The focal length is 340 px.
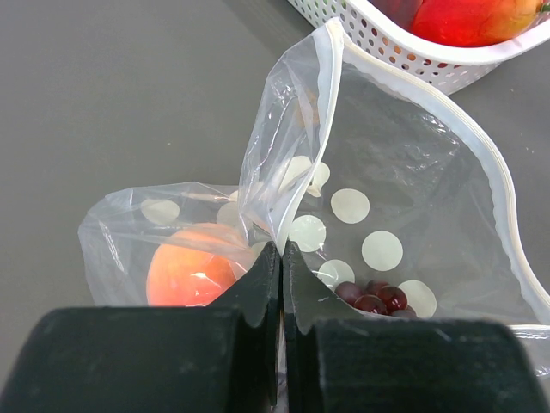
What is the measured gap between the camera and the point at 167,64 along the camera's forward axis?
0.33 meters

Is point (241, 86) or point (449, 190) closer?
point (449, 190)

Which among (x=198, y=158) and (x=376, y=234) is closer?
(x=376, y=234)

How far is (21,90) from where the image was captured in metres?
0.32

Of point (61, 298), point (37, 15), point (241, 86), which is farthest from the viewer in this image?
point (37, 15)

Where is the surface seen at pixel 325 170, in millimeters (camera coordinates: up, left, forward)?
(31, -39, 285)

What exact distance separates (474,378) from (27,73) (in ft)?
1.39

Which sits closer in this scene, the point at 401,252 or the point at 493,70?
the point at 401,252

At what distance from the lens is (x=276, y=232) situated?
0.424 ft

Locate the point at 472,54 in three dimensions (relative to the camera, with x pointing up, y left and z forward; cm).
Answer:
(10.3, -13.1, 22.5)

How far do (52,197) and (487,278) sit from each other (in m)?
0.36

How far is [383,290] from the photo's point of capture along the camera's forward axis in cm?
24.7

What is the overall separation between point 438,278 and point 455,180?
8.3 centimetres

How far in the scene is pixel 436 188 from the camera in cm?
28.3

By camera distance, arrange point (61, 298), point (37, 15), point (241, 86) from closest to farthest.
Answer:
point (61, 298) → point (241, 86) → point (37, 15)

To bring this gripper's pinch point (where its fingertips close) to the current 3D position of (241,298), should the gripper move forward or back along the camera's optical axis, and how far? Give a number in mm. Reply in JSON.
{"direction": "back", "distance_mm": 62}

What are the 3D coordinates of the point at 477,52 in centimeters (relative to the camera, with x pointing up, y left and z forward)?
(10.5, -13.5, 22.6)

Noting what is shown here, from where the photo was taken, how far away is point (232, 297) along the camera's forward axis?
0.289 feet

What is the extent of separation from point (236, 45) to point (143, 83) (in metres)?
0.10

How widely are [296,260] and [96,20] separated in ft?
1.21

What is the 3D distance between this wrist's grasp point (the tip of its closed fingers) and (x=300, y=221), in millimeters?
124

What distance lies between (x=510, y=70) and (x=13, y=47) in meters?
0.50

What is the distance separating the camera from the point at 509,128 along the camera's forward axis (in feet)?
1.00

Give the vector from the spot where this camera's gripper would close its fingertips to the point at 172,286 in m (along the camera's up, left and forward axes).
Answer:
(-0.032, 0.070, 0.066)

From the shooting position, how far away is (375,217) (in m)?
0.28

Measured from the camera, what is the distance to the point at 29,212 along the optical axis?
10.98 inches

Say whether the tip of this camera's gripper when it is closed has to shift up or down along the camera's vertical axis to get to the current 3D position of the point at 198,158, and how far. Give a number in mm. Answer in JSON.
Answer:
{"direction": "up", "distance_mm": 62}
